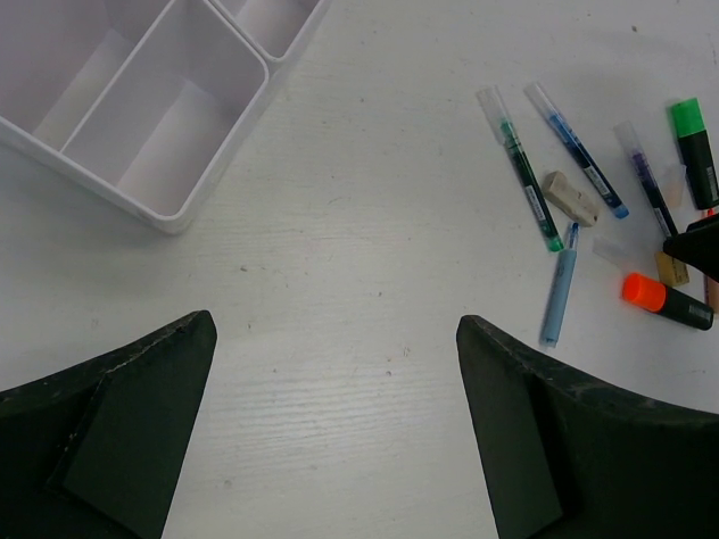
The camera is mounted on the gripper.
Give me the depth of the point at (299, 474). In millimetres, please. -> 285mm.
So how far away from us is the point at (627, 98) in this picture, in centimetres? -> 41.1cm.
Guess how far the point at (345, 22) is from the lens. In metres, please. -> 0.317m.
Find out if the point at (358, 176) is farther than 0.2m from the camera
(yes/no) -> Yes.
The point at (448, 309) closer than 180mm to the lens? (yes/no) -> No.
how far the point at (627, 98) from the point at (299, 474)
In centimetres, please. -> 42.5cm.
